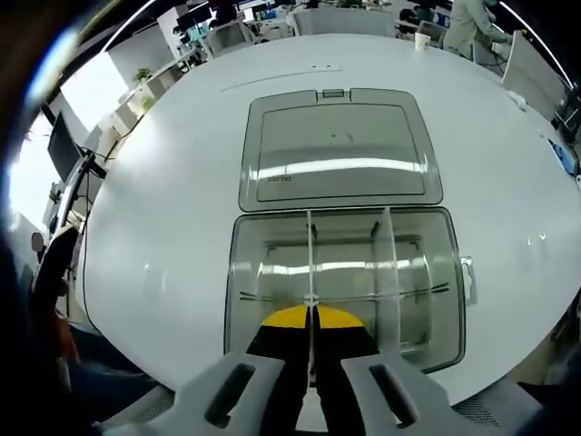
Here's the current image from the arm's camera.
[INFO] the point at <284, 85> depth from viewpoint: 31 centimetres
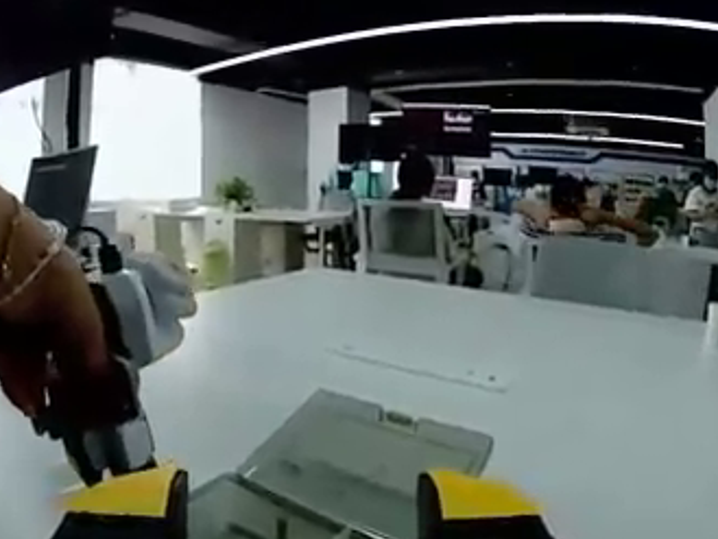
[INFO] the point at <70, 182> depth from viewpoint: 84 centimetres
